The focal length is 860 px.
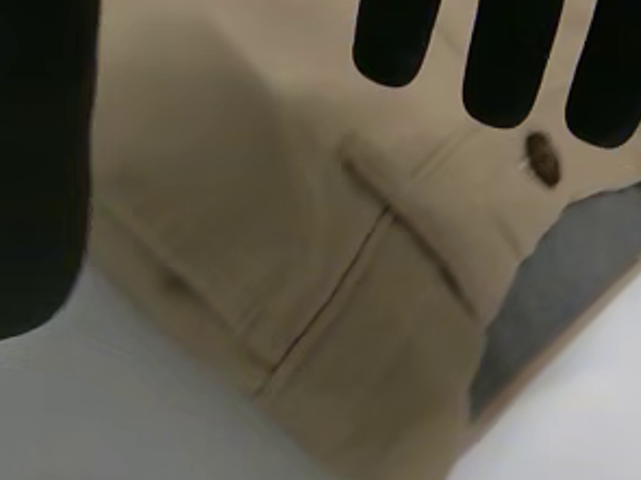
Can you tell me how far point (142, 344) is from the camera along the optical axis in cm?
16.8

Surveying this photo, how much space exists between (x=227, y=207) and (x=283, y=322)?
29 millimetres

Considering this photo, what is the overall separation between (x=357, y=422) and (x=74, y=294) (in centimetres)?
6.3

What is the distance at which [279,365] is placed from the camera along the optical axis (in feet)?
0.584

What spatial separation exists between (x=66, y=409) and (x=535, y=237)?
15.7 centimetres

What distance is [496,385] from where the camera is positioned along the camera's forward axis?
216 mm

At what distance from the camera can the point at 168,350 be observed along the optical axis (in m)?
0.170

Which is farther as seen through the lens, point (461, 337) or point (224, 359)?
point (461, 337)

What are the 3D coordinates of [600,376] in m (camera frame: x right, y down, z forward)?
(0.084, 0.041, 0.248)

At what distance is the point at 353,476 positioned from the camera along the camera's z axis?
17.5 cm

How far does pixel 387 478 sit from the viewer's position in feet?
0.582

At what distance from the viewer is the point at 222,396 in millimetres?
171

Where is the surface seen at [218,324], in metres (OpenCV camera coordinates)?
(-0.020, 0.017, 0.176)

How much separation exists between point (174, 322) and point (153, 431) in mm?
24

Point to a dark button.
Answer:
(542, 157)

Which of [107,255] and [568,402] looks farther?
[568,402]

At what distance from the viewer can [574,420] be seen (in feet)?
0.753

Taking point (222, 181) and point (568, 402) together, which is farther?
point (568, 402)
